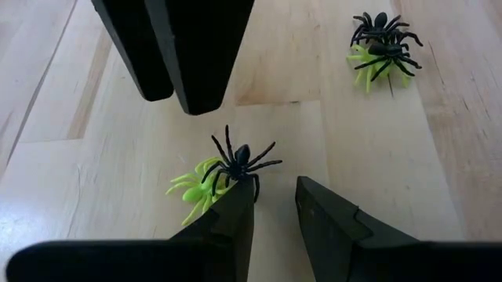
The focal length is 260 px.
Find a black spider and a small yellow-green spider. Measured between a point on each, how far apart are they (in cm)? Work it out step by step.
Black spider: pixel (379, 30), depth ≈ 13.0 cm
Small yellow-green spider: pixel (198, 196), depth ≈ 11.2 cm
Difference in the image plane ≈ 12.1 cm
Depth difference = 13.0 - 11.2 = 1.8 cm
Distance = √(difference in the image plane² + depth difference²) = √(12.1² + 1.8²) = 12.2 cm
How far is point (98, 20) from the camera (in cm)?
18.3
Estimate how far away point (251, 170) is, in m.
0.12
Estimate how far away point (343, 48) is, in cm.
13.7
